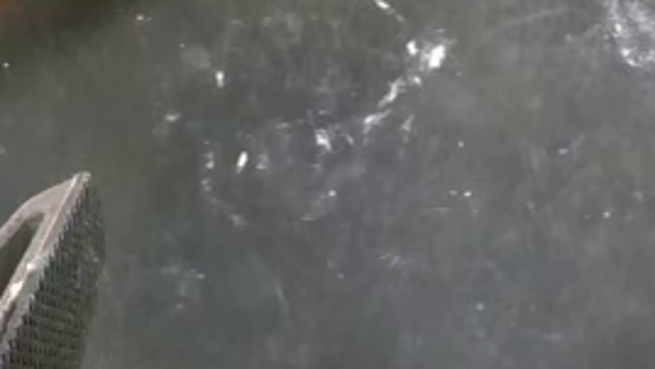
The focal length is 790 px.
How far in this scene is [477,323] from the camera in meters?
0.269

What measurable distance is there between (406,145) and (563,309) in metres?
0.080

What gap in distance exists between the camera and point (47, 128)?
254 millimetres

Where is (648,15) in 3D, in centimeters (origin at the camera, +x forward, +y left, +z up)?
(30.3, -12.3, 6.4)

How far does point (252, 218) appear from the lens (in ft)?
0.857

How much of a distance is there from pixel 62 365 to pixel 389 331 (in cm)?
17.1

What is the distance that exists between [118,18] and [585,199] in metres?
0.174

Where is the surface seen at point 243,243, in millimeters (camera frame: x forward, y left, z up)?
(259, 27, -19)

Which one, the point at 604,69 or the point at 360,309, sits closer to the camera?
the point at 360,309

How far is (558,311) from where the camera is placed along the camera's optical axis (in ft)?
0.901

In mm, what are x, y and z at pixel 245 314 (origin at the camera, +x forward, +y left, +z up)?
(255, 26, -42)

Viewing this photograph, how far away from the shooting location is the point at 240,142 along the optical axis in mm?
265

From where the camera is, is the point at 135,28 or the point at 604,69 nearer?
the point at 135,28

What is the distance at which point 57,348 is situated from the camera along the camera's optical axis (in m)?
0.102

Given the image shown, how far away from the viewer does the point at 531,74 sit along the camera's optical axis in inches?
11.38

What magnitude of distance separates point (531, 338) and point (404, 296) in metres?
0.048

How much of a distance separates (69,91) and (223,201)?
61 millimetres

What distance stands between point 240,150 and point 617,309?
14.4 cm

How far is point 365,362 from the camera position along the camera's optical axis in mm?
259

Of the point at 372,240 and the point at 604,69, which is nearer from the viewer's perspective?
the point at 372,240

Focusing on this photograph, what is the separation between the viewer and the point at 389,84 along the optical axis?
0.914 ft
